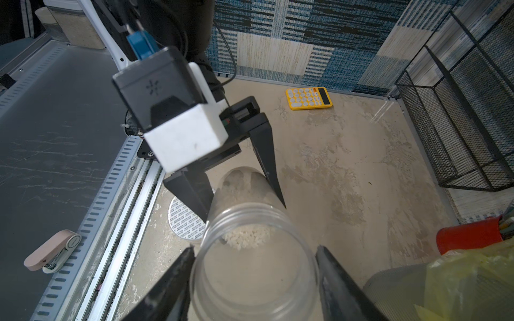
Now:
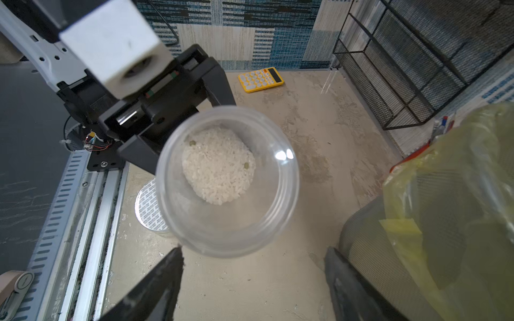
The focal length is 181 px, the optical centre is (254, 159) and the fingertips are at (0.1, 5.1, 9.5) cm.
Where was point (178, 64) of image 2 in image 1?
[231, 113]
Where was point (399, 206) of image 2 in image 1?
[446, 301]
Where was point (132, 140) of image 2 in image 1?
[177, 175]
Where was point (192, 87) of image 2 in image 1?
[239, 136]
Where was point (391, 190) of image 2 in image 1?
[438, 277]
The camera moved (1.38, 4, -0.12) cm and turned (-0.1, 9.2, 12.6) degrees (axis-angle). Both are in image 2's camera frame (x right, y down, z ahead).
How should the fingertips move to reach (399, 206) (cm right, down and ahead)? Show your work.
In image 1: (446, 301)
Lens distortion: small, but non-square pixels can throw off triangulation
Estimated depth ≈ 21.8 cm
Right of the camera ≈ 17.6 cm
Down from the camera ≈ 5.3 cm
From the fingertips = (right, down, depth) − fingertips = (17.6, 5.3, 21.8) − (0.1, 5.1, 9.5) = (17.5, 0.2, 12.3) cm
Between the fingers? no
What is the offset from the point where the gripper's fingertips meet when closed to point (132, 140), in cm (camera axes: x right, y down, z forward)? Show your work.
In image 1: (177, 175)
Lens distortion: small
Corrected for the turn = (177, 175) rotated by (0.1, -9.2, -12.6) degrees = (146, 197)
Shift in y = 197 − 140 = 57 px
Pixels from centre = 197 − 159 = 38 px
Depth = (focal length × move down − pixels from centre × move ahead) ÷ shift = (181 × 4 − 38 × (-0.12)) ÷ 57 = (724 − (-4.56)) ÷ 57 = 728.56 ÷ 57 = 12.8 cm
Right of the camera = (x − centre x) × depth ÷ focal length = (132 − 254) × 12.8 ÷ 181 = -8.6 cm
Down from the camera = (y − centre y) × depth ÷ focal length = (140 − 159) × 12.8 ÷ 181 = -1.3 cm
From the fingertips = (right, down, depth) − fingertips = (-8.6, -1.3, 12.8) − (0.1, 5.1, 9.5) = (-8.7, -6.4, 3.3) cm
Between the fingers? no
